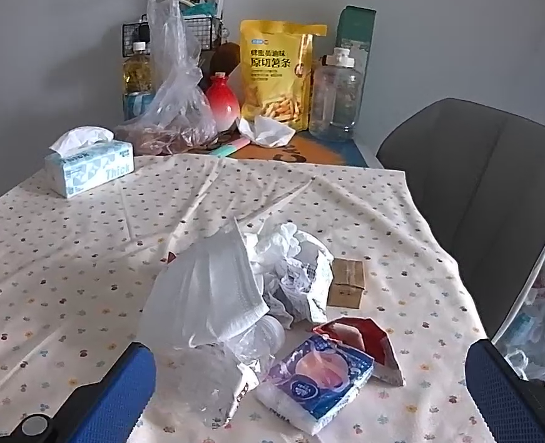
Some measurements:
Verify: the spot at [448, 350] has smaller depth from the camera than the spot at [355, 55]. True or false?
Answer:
true
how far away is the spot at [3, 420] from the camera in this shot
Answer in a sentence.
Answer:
Its depth is about 20.3 centimetres.
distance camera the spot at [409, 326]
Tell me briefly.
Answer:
About 32.7 centimetres from the camera.
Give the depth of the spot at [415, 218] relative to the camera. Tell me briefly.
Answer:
53.8 centimetres or so.
